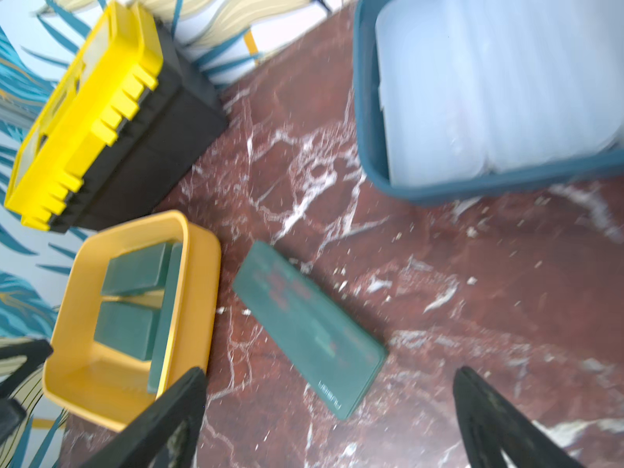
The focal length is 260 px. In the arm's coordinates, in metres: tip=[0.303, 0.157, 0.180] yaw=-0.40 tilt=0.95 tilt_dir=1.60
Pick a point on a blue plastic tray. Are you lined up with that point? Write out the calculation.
Blue plastic tray: at (366, 104)
Where the gripper would land if it went straight down: (423, 357)
Error right in the image ≈ -0.013 m
Error up in the image ≈ 0.204 m
Image right, in the arm's axes = (cos(yaw), sin(yaw)) = (cos(-0.40), sin(-0.40)) = (0.921, -0.389)
Image up, in the arm's axes = (-sin(yaw), cos(yaw)) = (0.389, 0.921)
Move = error right × image right + error up × image up = -0.013 × (0.921, -0.389) + 0.204 × (0.389, 0.921) = (0.067, 0.193) m
Target = tip + move = (0.303, 0.157) + (0.067, 0.193) = (0.370, 0.350) m
Distance to move = √(0.067² + 0.193²) = 0.204 m
Lined up (within 0.02 m)? 0.204 ≥ 0.02, so no
